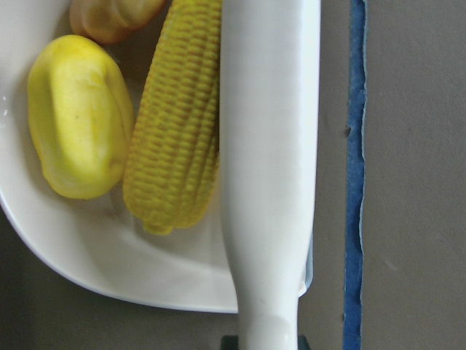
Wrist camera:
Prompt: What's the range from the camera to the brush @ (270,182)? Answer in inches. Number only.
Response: 4.1

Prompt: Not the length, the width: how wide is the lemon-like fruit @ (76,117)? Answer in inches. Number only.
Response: 2.3

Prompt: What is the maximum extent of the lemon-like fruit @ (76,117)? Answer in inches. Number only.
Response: 3.5

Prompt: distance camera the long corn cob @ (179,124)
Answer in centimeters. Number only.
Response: 16.6

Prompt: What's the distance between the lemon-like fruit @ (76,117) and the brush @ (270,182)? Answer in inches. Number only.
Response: 4.8

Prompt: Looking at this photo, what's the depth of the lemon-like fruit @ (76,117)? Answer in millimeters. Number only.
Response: 175

